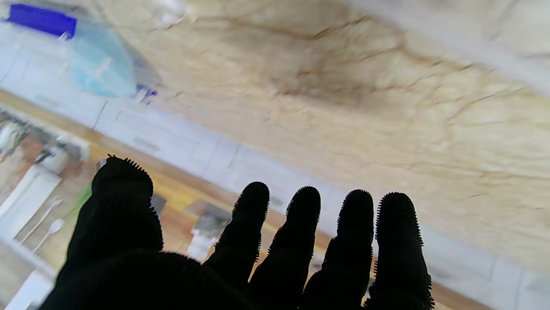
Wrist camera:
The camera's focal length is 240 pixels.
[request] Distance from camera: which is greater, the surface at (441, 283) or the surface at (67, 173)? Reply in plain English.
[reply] As for the surface at (441, 283) and the surface at (67, 173), the farther away is the surface at (67, 173).
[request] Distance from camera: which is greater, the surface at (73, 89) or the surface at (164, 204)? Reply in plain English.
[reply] As for the surface at (73, 89) and the surface at (164, 204), the farther away is the surface at (73, 89).
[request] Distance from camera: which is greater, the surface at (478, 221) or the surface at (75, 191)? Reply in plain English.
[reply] As for the surface at (478, 221) and the surface at (75, 191), the farther away is the surface at (75, 191).
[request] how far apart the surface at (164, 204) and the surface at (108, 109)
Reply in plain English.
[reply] Taking depth into account, the surface at (164, 204) and the surface at (108, 109) are 13.0 inches apart.
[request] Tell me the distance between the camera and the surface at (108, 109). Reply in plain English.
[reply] The surface at (108, 109) has a depth from the camera of 25.5 inches.
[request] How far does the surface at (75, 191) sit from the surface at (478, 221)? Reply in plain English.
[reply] The surface at (75, 191) lies at a distance from the surface at (478, 221) of about 32.8 inches.
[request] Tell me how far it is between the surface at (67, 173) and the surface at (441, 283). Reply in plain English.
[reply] The estimated distance from the surface at (441, 283) to the surface at (67, 173) is 36.0 inches.
